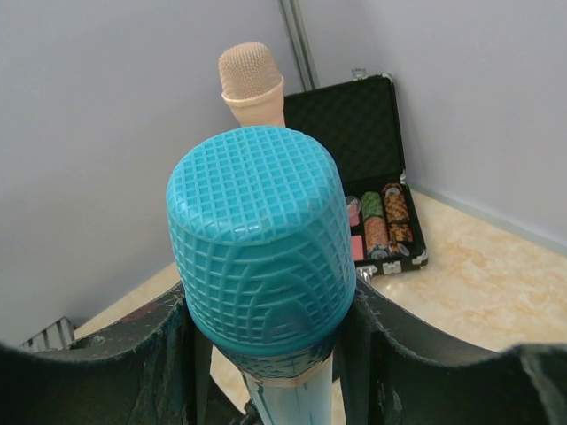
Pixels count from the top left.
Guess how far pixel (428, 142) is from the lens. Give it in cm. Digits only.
73.6
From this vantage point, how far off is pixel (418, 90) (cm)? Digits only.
68.4
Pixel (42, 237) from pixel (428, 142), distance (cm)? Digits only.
75.2
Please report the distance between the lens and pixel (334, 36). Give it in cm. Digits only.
77.7
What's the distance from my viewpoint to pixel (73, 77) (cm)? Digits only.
64.0
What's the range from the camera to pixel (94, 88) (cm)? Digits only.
66.4
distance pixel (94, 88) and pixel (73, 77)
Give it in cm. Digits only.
3.5
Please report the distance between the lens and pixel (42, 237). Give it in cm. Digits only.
71.1
